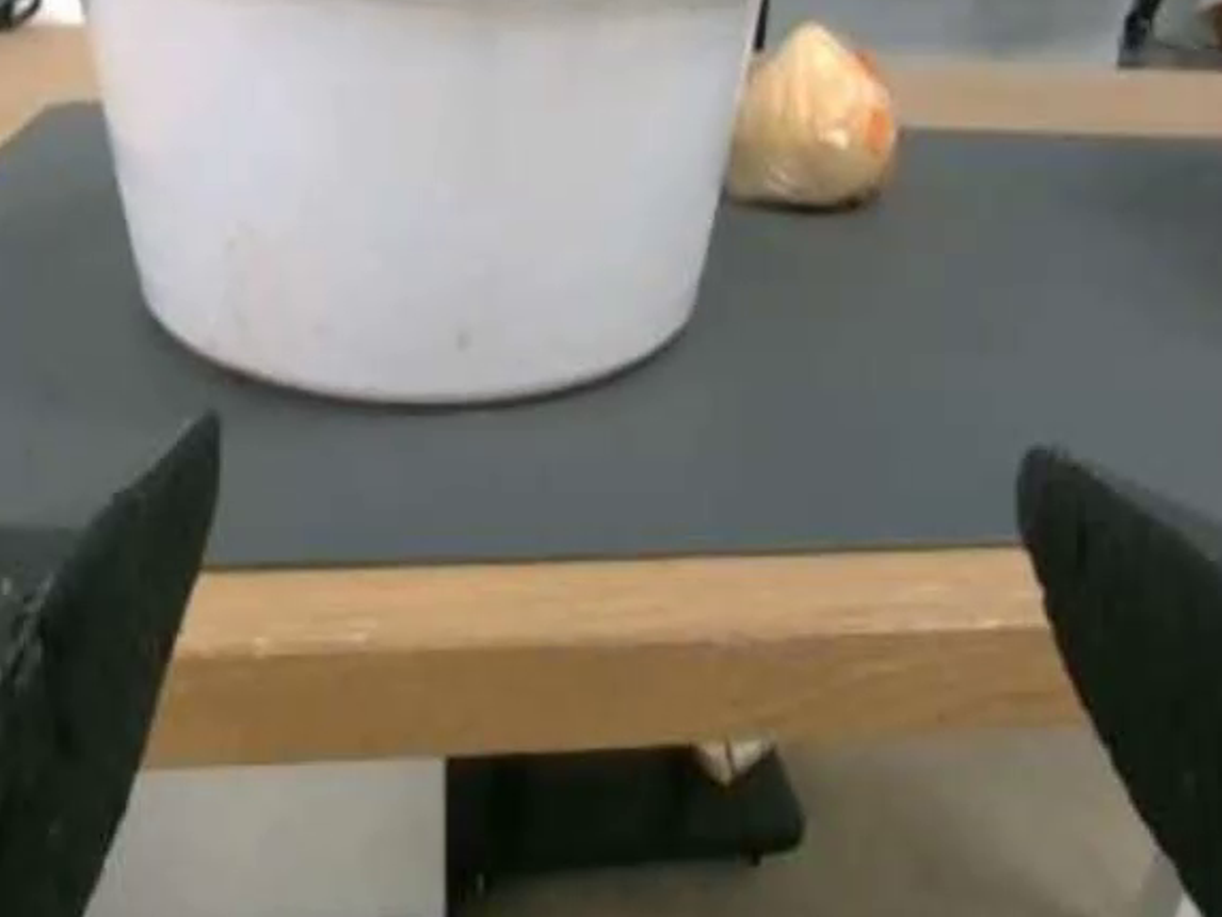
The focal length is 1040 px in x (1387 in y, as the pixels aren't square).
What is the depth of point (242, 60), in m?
0.25
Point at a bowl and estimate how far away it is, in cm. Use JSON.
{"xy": [419, 131], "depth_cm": 25.7}
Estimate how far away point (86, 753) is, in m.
0.10
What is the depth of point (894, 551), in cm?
26.5
